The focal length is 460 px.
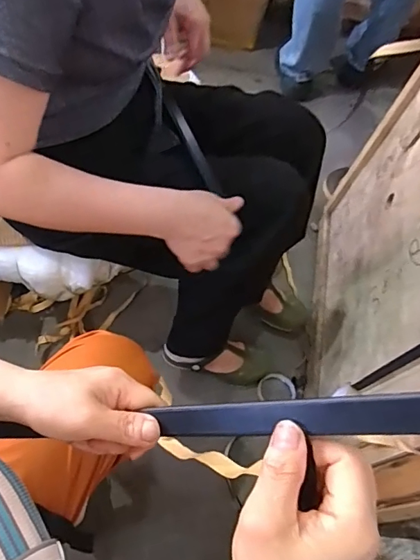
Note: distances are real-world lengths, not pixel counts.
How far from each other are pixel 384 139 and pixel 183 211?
77.2 cm

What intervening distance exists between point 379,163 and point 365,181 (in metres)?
0.056

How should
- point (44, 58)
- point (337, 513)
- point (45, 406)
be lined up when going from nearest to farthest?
point (337, 513)
point (45, 406)
point (44, 58)

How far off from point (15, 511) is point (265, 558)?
148mm

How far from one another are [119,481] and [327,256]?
0.751 metres

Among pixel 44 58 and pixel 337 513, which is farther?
pixel 44 58

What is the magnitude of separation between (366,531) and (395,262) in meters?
0.732

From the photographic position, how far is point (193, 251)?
562 millimetres

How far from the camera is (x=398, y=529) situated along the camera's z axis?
2.982 feet

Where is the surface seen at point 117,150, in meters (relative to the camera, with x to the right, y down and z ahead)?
(-0.140, -0.175, 0.668)

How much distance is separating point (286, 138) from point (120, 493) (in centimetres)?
68.7

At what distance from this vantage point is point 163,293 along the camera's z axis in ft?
3.675

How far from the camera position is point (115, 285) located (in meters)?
1.102

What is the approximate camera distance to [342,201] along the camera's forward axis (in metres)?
1.311

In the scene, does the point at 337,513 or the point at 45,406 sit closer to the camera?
the point at 337,513

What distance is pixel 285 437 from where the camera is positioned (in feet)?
0.834

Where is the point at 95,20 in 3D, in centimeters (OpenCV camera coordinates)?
(-11.8, -24.4, 47.2)

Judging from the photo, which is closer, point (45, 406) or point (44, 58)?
point (45, 406)

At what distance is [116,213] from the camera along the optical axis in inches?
20.24

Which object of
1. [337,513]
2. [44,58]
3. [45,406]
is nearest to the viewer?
[337,513]

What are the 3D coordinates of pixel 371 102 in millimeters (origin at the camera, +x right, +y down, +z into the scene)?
(467, -531, 1731)

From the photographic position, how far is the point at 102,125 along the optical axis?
0.646 m

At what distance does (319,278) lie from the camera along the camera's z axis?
1.233m
